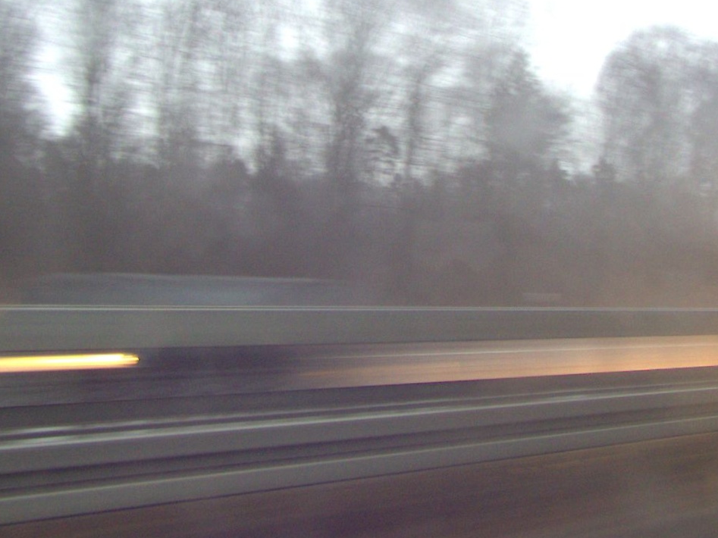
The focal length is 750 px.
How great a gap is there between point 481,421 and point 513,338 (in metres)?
0.66

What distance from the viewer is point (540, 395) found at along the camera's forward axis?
489 cm

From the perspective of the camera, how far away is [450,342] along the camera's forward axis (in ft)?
14.2

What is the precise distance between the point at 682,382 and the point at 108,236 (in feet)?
14.1

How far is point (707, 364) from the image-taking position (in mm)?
5677

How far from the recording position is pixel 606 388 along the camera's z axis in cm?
549

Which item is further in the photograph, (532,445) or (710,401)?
(710,401)

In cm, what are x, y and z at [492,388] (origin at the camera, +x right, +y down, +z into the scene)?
(92, 79, 518)

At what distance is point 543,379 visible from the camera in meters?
5.02

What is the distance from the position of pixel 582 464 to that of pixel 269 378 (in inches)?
116

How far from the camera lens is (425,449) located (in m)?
3.95

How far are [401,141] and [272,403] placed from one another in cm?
4748

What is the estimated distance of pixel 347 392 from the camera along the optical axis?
460cm

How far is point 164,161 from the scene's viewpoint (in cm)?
5572

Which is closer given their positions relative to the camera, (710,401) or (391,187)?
(710,401)

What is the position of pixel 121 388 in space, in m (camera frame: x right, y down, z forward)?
(-1.17, 0.57, 3.61)

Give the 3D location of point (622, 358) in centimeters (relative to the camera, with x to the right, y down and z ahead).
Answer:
(210, 69, 603)

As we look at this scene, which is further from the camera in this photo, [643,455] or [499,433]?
[643,455]

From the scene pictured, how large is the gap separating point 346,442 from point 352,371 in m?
0.68

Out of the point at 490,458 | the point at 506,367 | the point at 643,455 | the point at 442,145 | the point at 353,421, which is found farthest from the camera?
the point at 442,145

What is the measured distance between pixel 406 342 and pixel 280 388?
778 millimetres

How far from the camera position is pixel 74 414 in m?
3.67

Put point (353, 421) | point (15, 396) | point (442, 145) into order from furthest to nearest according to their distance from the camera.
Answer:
1. point (442, 145)
2. point (353, 421)
3. point (15, 396)
